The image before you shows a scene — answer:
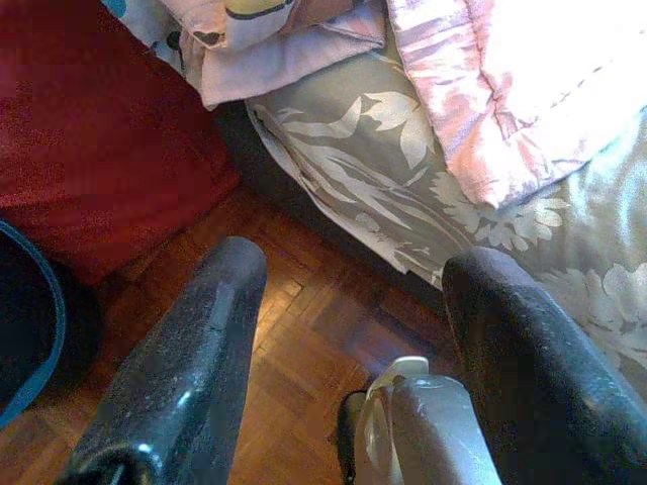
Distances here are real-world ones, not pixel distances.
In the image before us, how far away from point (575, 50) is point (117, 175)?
0.519 m

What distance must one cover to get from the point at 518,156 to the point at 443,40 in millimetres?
100

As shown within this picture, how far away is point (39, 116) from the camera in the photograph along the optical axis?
1.419 ft

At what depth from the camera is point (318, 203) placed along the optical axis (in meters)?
0.495

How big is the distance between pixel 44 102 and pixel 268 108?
9.44 inches

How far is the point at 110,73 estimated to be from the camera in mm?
456

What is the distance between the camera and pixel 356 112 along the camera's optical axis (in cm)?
34.4

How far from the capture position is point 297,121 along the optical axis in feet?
1.287

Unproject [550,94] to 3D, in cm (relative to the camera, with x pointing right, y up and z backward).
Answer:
(16.5, 10.5, -28.9)

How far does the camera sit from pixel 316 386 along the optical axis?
646 mm

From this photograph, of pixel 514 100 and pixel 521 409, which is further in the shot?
pixel 514 100

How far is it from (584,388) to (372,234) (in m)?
0.442

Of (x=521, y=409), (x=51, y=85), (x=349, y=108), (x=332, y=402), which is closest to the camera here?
(x=521, y=409)

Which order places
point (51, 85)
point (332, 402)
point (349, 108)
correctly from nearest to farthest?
1. point (349, 108)
2. point (51, 85)
3. point (332, 402)

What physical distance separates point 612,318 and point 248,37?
0.369 meters

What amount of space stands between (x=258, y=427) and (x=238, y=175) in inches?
16.07

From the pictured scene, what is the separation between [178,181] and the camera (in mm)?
608

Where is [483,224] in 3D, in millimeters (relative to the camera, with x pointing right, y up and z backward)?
(137, 13, -342)

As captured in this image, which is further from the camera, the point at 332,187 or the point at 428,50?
the point at 332,187

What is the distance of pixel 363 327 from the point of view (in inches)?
26.51

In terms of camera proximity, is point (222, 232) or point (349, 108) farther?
point (222, 232)

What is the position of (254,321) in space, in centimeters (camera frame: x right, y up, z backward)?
(-1.5, -1.7, -8.7)

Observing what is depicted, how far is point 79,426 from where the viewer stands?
630mm
